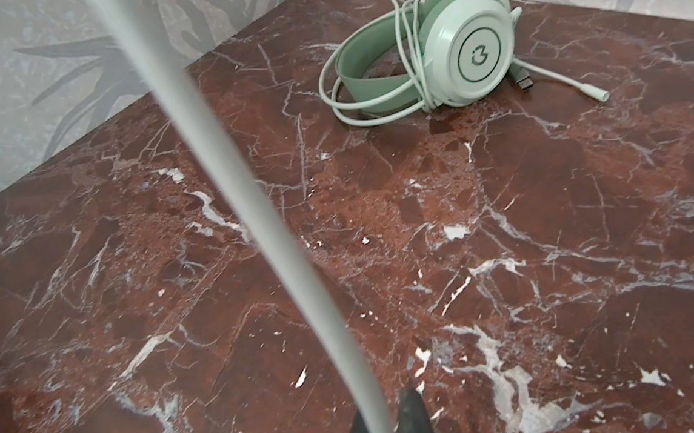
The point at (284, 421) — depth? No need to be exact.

Roughly 29 cm

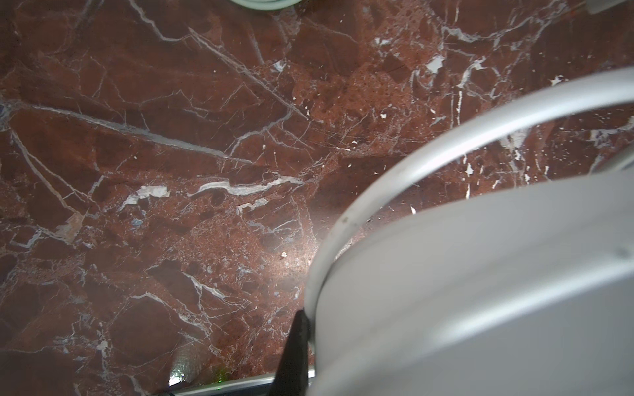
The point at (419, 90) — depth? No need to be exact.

Roughly 25 cm

